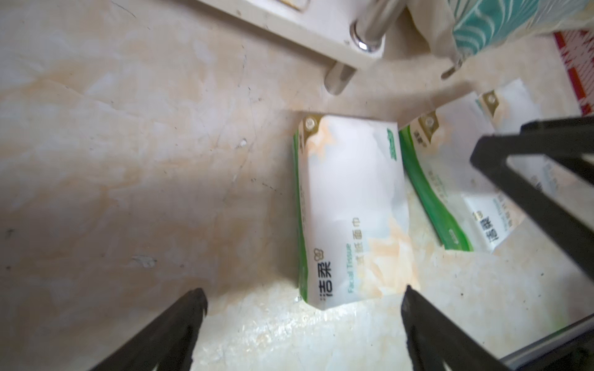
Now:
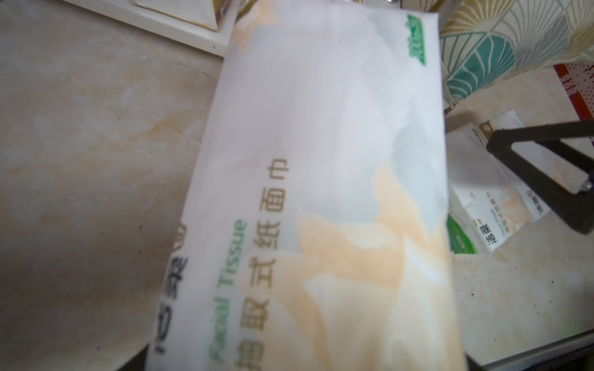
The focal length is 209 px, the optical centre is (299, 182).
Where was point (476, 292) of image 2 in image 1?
[466, 291]
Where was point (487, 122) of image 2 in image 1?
[492, 92]
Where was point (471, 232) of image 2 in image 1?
[467, 226]
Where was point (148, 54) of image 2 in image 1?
out of view
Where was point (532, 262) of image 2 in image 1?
[524, 254]
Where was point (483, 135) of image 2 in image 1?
[487, 108]
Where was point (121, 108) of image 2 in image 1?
out of view
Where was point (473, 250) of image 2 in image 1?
[469, 247]
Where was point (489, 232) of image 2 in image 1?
[490, 227]
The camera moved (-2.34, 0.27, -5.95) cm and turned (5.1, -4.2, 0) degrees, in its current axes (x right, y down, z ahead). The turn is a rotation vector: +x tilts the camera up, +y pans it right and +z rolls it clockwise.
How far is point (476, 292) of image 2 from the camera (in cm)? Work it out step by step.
Match in image 1: (466, 291)
Lens distortion: small, but non-square pixels can throw off triangulation
Depth by eye: about 27.1 cm
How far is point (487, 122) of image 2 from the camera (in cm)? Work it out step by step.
Match in image 1: (492, 92)
Lens distortion: small
Without the rotation = (492, 92) rotated by (-5.1, 4.2, 0) degrees = (515, 108)
Disparity in x = 515 - 487 = 28 px
Pixels from centre = 515 - 299 = 216 px
Depth = (focal length * move right - pixels from centre * move ahead) / disparity = (209 * (-2.34) - 216 * (-5.95)) / 28 = (-489.06 - (-1285.2)) / 28 = 796.14 / 28 = 28.4 cm
